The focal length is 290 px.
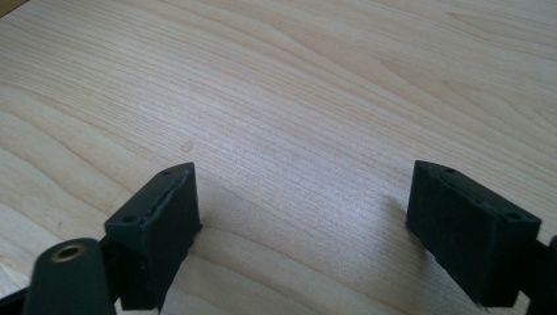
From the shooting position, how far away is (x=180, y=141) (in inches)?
4.71

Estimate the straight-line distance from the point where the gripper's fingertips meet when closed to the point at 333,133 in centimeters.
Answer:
2.4

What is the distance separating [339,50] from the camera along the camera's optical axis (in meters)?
0.15

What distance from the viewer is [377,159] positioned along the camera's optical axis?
0.377ft

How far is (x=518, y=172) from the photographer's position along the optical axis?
0.11m

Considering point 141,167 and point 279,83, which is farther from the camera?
point 279,83

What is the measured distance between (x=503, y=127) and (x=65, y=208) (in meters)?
0.18

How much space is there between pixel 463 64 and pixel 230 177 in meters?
0.13

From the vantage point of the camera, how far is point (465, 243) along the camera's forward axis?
0.07 meters

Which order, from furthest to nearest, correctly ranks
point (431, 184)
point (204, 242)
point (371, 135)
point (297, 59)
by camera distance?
point (297, 59), point (371, 135), point (204, 242), point (431, 184)

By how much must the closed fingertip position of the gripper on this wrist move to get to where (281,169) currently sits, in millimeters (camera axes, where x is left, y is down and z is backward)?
(7, -2, 0)

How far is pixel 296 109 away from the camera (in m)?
0.13

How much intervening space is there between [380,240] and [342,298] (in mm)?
24

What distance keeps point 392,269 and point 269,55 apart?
0.11 meters

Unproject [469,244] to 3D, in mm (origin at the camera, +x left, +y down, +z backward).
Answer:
(-44, 20, -65)

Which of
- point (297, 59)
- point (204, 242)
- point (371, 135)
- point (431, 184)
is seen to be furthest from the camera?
point (297, 59)

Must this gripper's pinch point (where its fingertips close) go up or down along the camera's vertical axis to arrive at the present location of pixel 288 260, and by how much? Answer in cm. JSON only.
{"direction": "down", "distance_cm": 2.8}

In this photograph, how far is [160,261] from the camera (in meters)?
0.06

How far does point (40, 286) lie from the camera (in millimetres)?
47

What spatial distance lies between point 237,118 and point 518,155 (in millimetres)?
118

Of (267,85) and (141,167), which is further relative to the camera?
(267,85)

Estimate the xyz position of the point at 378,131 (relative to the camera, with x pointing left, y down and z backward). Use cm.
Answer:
(-4.3, -1.1, -12.2)

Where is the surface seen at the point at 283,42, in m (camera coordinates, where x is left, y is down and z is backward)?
(-0.003, -0.060, -0.150)

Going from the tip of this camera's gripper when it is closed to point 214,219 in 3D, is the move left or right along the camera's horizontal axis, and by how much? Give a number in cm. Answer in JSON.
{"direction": "left", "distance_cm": 3.2}

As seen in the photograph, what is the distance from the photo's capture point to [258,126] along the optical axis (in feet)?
0.40

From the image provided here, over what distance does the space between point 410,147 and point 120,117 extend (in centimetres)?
12.6

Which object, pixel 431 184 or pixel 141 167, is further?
pixel 141 167
